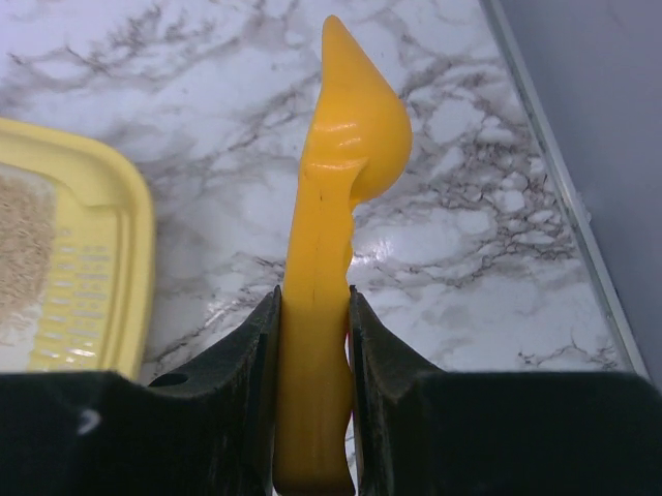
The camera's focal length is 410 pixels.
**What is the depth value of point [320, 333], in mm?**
About 125 millimeters from the camera.

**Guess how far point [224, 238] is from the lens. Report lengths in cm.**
Roughly 38 centimeters from the viewpoint.

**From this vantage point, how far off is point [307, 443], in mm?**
Roughly 109 millimeters from the viewpoint.

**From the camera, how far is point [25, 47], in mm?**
That's 388 millimeters.

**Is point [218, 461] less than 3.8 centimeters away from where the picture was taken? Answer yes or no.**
no

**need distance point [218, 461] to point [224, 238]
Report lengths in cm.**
That's roughly 33 centimeters.

